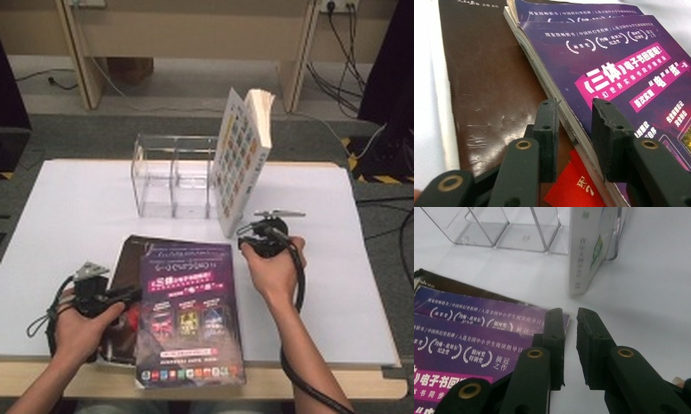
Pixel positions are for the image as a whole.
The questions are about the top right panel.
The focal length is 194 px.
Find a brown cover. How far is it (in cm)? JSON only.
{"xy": [487, 83], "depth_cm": 13.0}
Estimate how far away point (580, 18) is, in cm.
19.4
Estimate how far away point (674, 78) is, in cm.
18.1
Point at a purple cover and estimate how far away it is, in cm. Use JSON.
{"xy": [646, 77], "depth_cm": 16.7}
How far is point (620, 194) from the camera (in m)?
0.085
